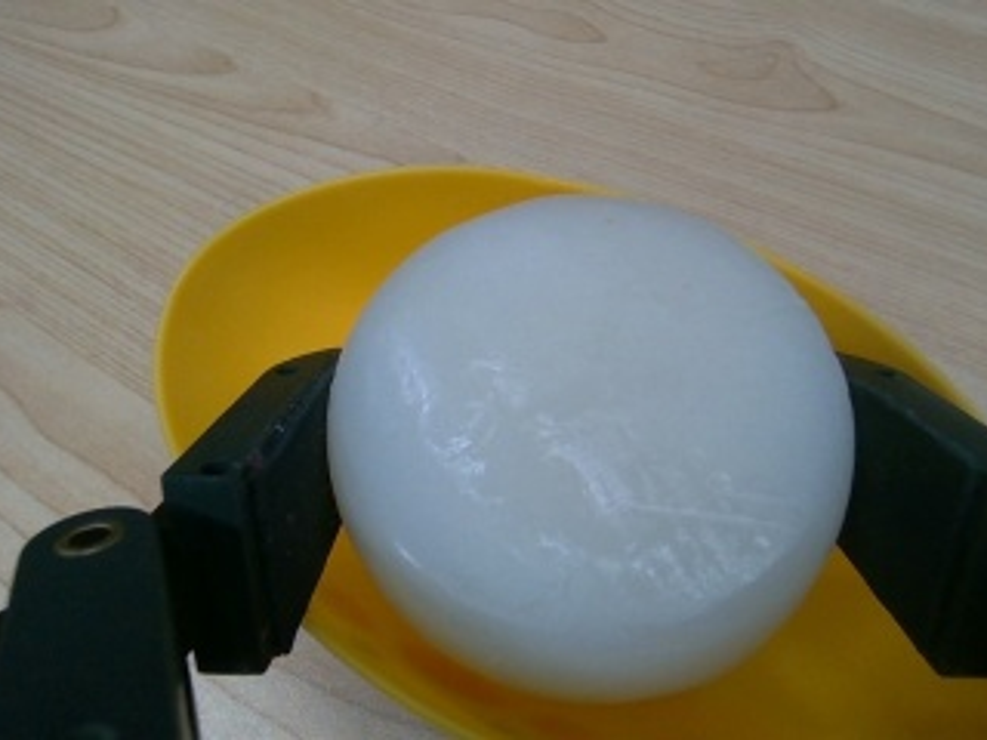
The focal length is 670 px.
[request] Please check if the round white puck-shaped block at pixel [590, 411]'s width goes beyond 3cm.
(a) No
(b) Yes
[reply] (b) Yes
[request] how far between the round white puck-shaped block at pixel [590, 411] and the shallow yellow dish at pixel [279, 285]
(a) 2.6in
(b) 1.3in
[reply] (a) 2.6in
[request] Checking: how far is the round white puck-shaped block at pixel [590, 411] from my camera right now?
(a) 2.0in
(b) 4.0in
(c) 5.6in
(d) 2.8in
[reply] (d) 2.8in
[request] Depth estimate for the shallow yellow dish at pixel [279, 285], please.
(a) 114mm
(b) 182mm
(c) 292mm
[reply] (a) 114mm
